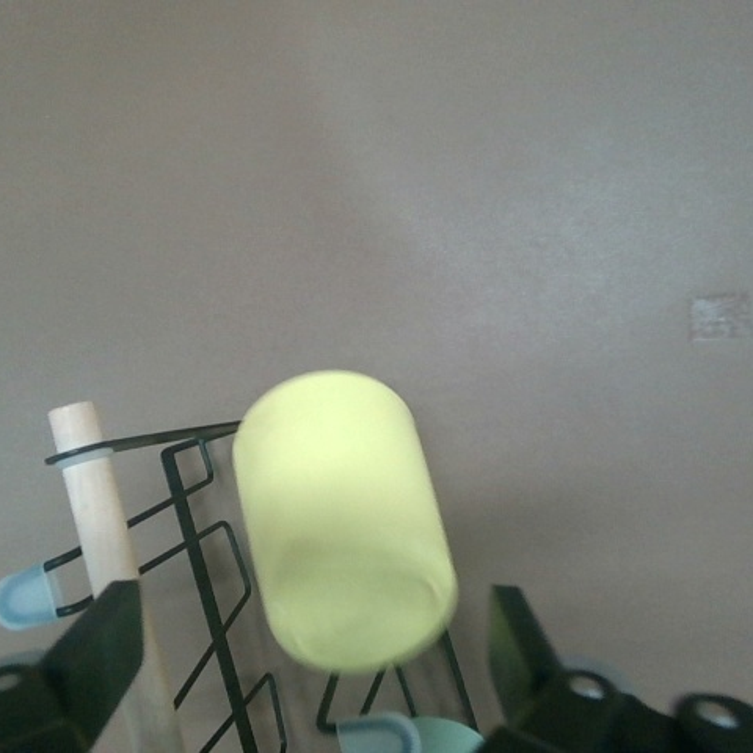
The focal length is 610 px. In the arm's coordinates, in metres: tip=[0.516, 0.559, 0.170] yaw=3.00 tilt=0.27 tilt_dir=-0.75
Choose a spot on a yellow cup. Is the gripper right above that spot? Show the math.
Yellow cup: pixel (344, 518)
Where the gripper would land: (346, 571)
Gap right in the picture ≈ -0.001 m
Gap up in the picture ≈ 0.016 m
Picture right, in the arm's axes = (cos(yaw), sin(yaw)) = (cos(3.00), sin(3.00)) = (-0.990, 0.141)
Picture up, in the arm's axes = (-sin(yaw), cos(yaw)) = (-0.141, -0.990)
Move = gap right × picture right + gap up × picture up = -0.001 × (-0.990, 0.141) + 0.016 × (-0.141, -0.990) = (-0.001, -0.016) m
Target = tip + move = (0.516, 0.559) + (-0.001, -0.016) = (0.515, 0.543) m
Length of the move = √((-0.001)² + (-0.016)²) = 0.016 m
Lined up (within 0.02 m)? 0.016 < 0.02, so yes
